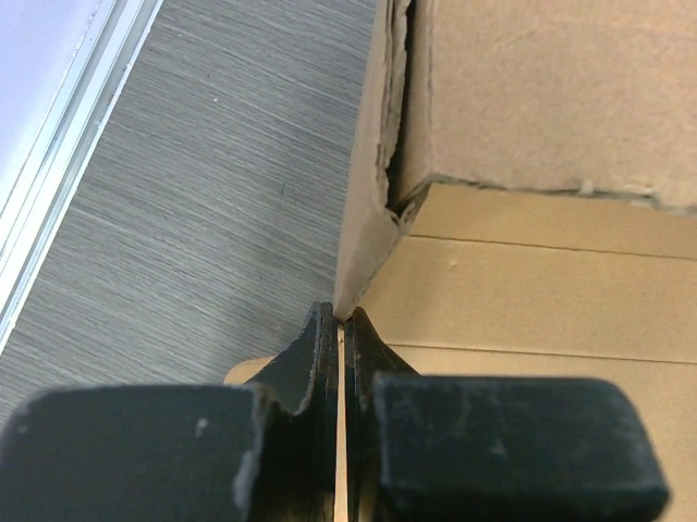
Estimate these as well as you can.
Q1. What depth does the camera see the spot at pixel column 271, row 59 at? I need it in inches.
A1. Its depth is about 9.9 in.

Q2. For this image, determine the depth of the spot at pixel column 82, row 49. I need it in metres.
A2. Maybe 0.288 m.

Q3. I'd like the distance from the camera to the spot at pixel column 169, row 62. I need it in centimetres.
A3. Roughly 25.3 cm.

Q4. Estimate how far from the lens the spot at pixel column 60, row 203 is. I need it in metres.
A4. The camera is 0.257 m from the spot at pixel column 60, row 203.

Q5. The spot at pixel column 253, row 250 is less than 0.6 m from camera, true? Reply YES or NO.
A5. YES

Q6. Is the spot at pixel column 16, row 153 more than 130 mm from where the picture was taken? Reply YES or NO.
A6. YES

